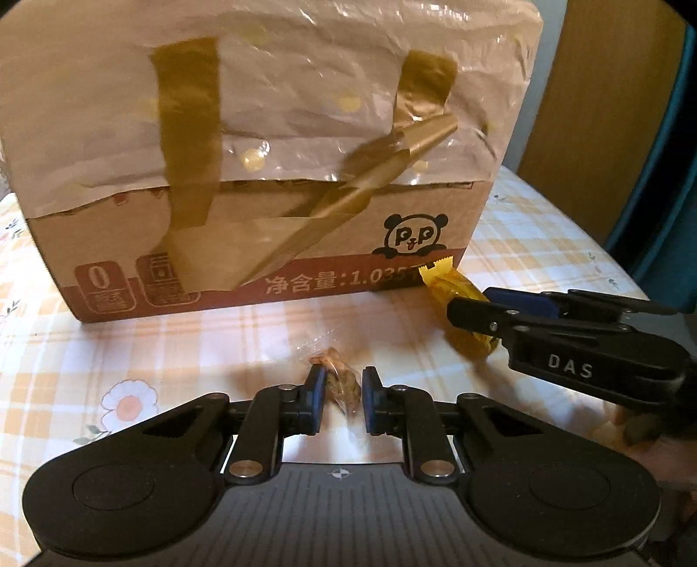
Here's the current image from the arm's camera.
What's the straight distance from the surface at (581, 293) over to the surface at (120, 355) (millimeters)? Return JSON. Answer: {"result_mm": 297}
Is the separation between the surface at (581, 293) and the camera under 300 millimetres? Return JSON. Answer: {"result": true}
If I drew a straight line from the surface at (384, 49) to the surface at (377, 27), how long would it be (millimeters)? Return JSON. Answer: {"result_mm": 11}
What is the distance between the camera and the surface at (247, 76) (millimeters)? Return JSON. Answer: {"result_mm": 105}
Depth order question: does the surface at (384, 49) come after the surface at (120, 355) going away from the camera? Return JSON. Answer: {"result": false}
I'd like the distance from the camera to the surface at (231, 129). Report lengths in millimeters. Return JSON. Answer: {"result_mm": 119}
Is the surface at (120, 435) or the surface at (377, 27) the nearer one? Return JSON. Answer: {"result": "surface at (120, 435)"}
